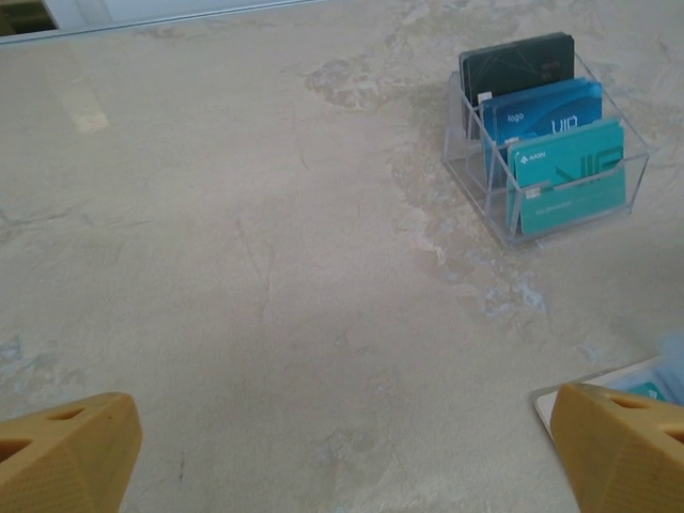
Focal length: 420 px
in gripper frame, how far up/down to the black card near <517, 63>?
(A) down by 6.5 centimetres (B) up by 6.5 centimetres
B
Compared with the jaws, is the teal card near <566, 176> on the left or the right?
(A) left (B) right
B
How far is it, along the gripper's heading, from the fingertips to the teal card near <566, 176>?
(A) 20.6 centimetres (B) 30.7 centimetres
A
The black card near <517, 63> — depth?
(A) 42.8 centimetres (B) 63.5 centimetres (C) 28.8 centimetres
C
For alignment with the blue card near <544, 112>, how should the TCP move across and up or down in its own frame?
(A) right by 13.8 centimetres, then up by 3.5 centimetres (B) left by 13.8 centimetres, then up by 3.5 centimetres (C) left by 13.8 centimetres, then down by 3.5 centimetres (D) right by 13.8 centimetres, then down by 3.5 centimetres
A
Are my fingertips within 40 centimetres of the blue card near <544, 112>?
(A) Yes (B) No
A
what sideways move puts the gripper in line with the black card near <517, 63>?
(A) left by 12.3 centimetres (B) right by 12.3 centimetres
B
